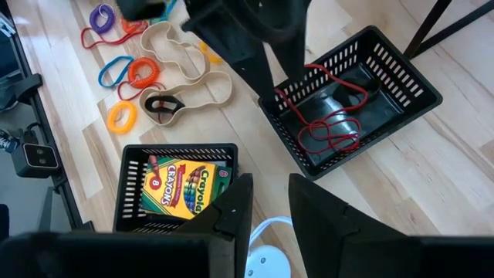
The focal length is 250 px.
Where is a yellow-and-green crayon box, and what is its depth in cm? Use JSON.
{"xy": [184, 182], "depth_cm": 31.4}
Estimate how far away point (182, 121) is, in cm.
37.3
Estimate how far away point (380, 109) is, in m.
0.305
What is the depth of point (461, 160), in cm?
27.6
